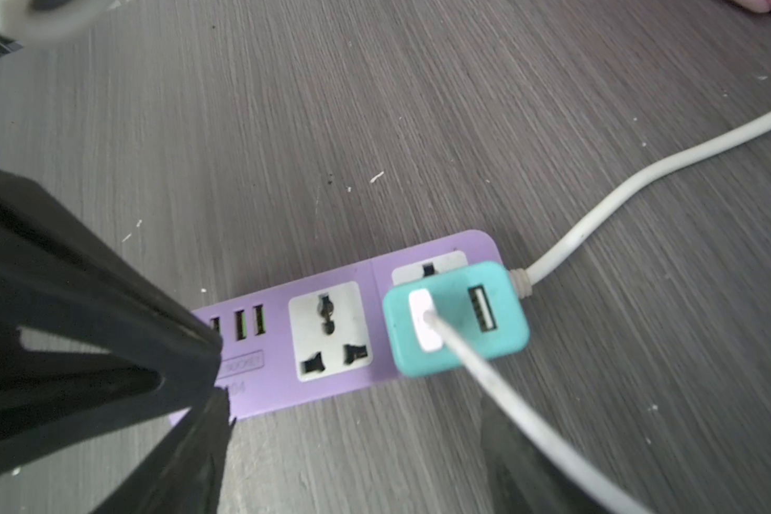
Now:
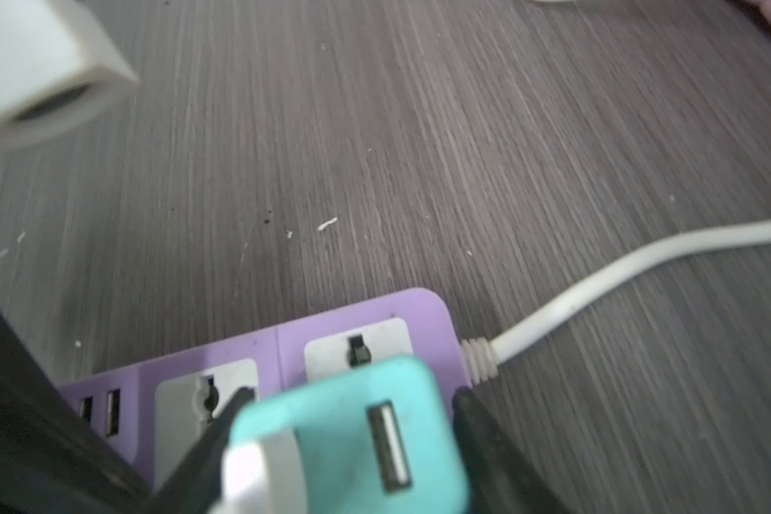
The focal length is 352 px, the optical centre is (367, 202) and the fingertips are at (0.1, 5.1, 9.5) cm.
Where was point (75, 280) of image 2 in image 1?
[189, 247]
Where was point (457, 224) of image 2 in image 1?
[476, 162]
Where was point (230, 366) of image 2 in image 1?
[339, 286]
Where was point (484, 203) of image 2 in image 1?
[494, 143]
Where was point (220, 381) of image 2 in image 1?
[333, 297]
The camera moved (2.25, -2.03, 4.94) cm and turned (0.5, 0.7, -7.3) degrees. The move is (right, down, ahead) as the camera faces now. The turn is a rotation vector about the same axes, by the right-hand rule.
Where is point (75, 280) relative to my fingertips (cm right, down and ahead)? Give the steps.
Same point in image 1: (189, 247)
Lens distortion: small
Without the rotation = (189, 247) rotated by (-0.5, -0.7, 7.3) degrees = (179, 227)
Disparity in x = 179 - 75 = 104 px
Pixels from centre = 179 - 367 = -188 px
Depth = (focal length × move right - pixels from centre × move ahead) / disparity = (352 × 2.25 - (-188) × 4.94) / 104 = (792 - (-928.72)) / 104 = 1720.72 / 104 = 16.5 cm
Right of the camera ≈ -13.7 cm
Down from the camera ≈ 3.4 cm
Offset = (right, down, depth) - fingertips = (-13.7, 3.4, 16.5) - (0.1, 5.1, 9.5) = (-13.8, -1.7, 7.0) cm
Is that point where the fingertips would close? no
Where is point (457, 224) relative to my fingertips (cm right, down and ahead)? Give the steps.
Same point in image 1: (476, 162)
Lens distortion: small, but non-square pixels can throw off triangulation
Depth by eye ≈ 15.1 cm
Right of the camera = (x - centre x) × depth / focal length = (457 - 367) × 15.1 / 352 = 3.9 cm
Down from the camera = (y - centre y) × depth / focal length = (224 - 202) × 15.1 / 352 = 0.9 cm
Offset = (right, down, depth) - fingertips = (3.9, 0.9, 15.1) - (0.1, 5.1, 9.5) = (3.8, -4.2, 5.6) cm
Is that point where the fingertips would close? no
